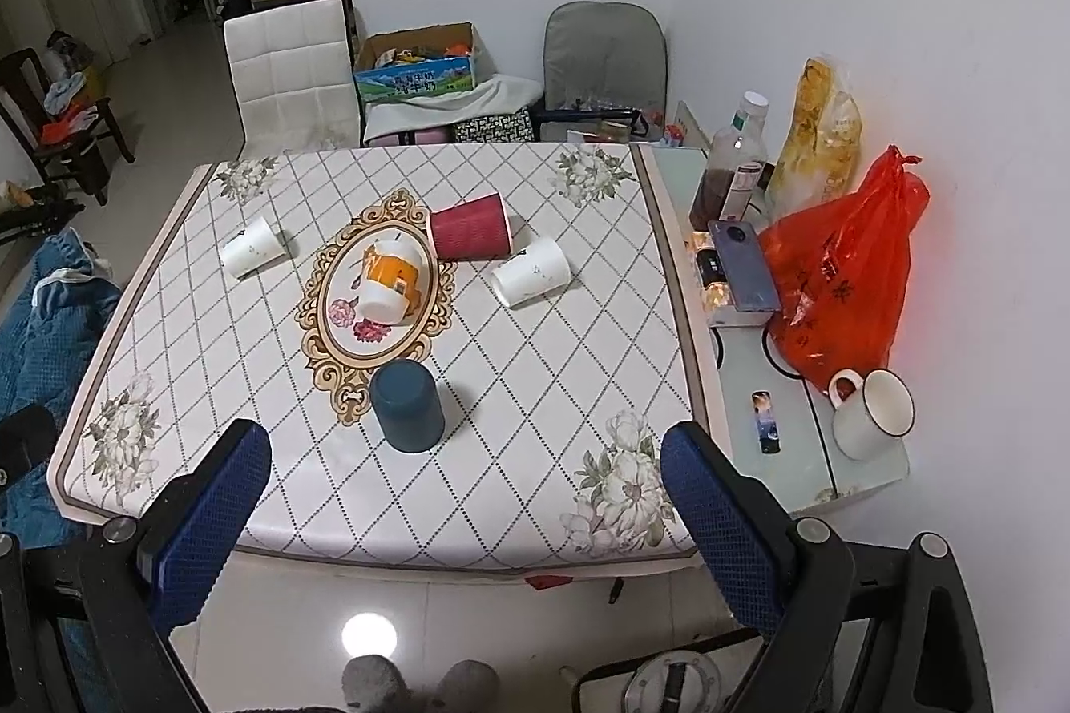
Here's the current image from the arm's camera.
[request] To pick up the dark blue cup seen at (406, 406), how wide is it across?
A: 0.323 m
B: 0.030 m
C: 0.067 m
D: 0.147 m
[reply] C
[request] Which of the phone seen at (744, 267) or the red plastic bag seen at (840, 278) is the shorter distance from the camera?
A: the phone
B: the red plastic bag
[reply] B
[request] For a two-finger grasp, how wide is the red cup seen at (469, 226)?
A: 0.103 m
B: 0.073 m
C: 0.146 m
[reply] A
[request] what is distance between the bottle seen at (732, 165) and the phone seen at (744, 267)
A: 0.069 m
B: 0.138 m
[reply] B
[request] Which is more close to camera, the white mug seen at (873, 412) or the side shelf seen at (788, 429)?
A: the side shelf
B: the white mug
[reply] B
